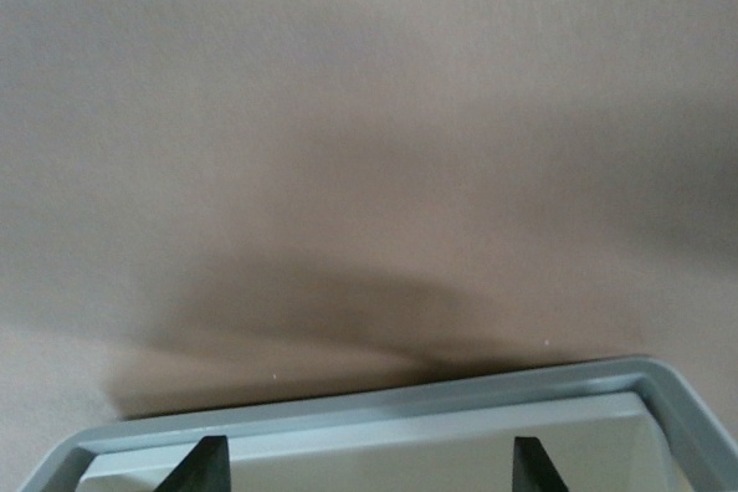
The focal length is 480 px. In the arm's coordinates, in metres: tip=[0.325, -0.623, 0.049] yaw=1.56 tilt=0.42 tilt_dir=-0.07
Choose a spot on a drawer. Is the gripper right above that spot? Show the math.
Drawer: at (373, 445)
Going straight down, the gripper lands at: (371, 464)
Offset right in the picture ≈ -0.003 m
Offset up in the picture ≈ -0.023 m (measured parallel to the ground, though from here the point appears above the landing spot)
Picture right, in the arm's axes = (cos(yaw), sin(yaw)) = (cos(1.56), sin(1.56)) = (0.011, 1.000)
Picture up, in the arm's axes = (-sin(yaw), cos(yaw)) = (-1.000, 0.011)
Move = offset right × picture right + offset up × picture up = -0.003 × (0.011, 1.000) + (-0.023) × (-1.000, 0.011) = (0.023, -0.003) m
Target = tip + move = (0.325, -0.623) + (0.023, -0.003) = (0.348, -0.626) m
Distance to move = √(0.023² + (-0.003)²) = 0.023 m
Lined up (within 0.02 m)? 0.023 ≥ 0.02, so no
